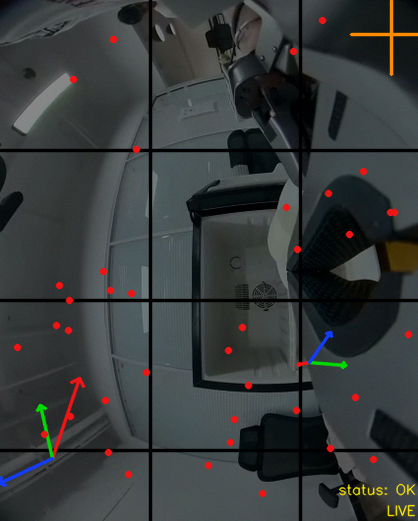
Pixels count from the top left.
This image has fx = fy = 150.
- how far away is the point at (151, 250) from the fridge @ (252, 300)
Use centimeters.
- About 96.5 cm
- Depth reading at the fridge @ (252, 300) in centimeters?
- About 45.5 cm
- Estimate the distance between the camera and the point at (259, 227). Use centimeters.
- About 36.6 cm
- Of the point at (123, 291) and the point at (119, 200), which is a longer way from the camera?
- The point at (119, 200)
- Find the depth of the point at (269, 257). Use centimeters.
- About 47.7 cm
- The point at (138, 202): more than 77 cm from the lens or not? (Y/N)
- Y
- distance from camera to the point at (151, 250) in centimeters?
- About 117.3 cm
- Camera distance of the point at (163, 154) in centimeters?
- About 138.8 cm
